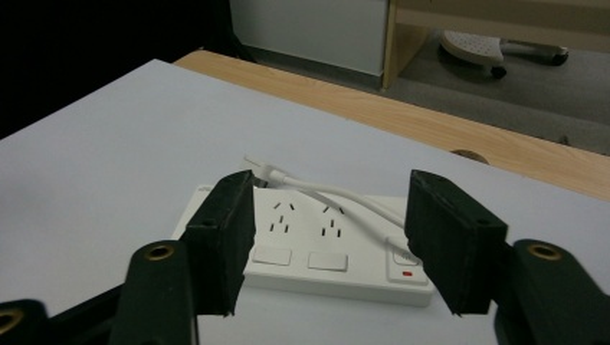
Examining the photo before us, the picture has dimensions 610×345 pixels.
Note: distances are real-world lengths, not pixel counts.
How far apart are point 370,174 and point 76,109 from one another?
1.504 ft

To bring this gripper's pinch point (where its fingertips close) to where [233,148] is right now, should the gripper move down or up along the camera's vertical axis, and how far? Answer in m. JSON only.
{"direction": "up", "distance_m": 0.035}

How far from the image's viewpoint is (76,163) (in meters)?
0.389

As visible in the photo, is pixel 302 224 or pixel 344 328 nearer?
pixel 344 328

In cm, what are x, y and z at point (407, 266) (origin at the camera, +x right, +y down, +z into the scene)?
(7.6, 6.9, 22.9)

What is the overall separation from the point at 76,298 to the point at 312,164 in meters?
0.248

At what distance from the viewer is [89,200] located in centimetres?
34.1

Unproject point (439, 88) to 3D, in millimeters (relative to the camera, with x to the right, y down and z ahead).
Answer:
(667, -414, 1539)

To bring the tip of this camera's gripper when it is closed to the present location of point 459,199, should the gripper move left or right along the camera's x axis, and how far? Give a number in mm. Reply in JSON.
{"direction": "right", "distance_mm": 31}

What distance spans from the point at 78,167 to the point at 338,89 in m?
0.373

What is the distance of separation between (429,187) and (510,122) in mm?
1502

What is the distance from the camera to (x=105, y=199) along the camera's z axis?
1.118 ft

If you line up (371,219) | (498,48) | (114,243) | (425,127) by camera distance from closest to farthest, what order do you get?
(371,219), (114,243), (425,127), (498,48)

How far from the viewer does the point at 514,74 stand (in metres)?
1.580

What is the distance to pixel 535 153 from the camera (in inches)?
14.25

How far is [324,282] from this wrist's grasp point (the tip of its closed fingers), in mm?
140

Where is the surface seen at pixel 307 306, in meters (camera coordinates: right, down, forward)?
(0.002, 0.104, 0.241)

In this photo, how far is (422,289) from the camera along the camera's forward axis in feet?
0.718

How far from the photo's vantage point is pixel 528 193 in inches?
11.73

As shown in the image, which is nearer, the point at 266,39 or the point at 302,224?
the point at 302,224

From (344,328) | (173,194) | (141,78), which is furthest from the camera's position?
(141,78)

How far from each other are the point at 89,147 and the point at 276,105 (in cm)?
25.3

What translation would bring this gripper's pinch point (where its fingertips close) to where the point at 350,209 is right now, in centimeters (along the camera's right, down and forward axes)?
(3.1, 2.6, 16.0)

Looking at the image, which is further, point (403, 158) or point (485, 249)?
point (403, 158)

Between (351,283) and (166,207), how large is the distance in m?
0.208

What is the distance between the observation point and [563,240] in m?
0.261

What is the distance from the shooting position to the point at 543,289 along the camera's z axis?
0.056 meters
